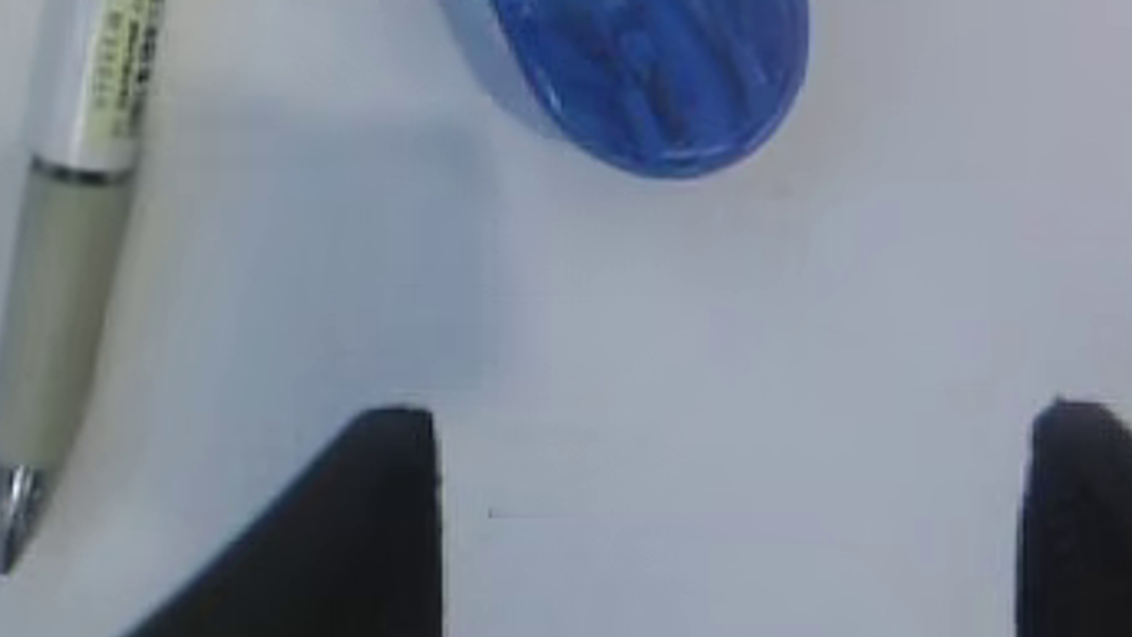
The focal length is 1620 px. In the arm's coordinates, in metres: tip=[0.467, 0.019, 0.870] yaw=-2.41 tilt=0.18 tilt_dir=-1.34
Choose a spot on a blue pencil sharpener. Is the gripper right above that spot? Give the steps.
Blue pencil sharpener: at (641, 1)
Where the gripper would land: (662, 181)
Offset right in the picture: about -0.004 m
Offset up in the picture: about 0.026 m
Picture right, in the arm's axes = (cos(yaw), sin(yaw)) = (cos(-2.41), sin(-2.41)) = (-0.744, -0.668)
Picture up, in the arm's axes = (-sin(yaw), cos(yaw)) = (0.668, -0.744)
Move = offset right * picture right + offset up * picture up = -0.004 * (-0.744, -0.668) + 0.026 * (0.668, -0.744) = (0.020, -0.017) m
New position = tip + move = (0.467, 0.019) + (0.020, -0.017) = (0.487, 0.002) m
Distance to move = sqrt(0.020^2 + (-0.017)^2) = 0.026 m
Lined up (within 0.02 m)? 0.026 >= 0.02, so no
